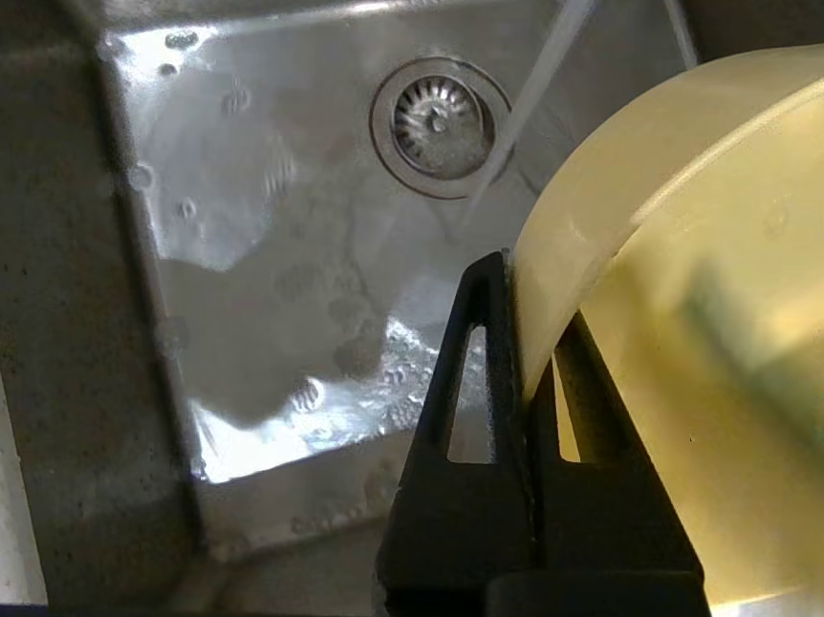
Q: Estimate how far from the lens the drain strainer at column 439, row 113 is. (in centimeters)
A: Approximately 50 cm.
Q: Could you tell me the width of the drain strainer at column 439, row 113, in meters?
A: The drain strainer at column 439, row 113: about 0.10 m.
